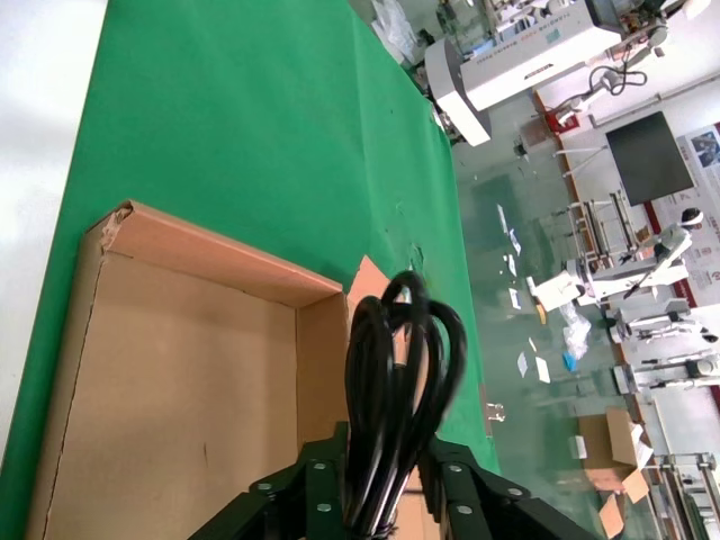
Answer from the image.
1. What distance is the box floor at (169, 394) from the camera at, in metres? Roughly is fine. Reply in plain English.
The distance between the lens and the box floor at (169, 394) is 0.26 m.
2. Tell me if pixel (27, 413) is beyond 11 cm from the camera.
yep
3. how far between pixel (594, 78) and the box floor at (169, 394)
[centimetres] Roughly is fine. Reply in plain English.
Measured in 3D, the distance from pixel (594, 78) to the box floor at (169, 394) is 324 cm.
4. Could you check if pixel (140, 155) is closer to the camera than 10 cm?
nope
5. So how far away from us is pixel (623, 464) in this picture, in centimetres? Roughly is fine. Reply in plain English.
Measured from the camera, pixel (623, 464) is 329 cm away.
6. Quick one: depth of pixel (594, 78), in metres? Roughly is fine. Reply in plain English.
Pixel (594, 78) sits 2.77 m from the camera.
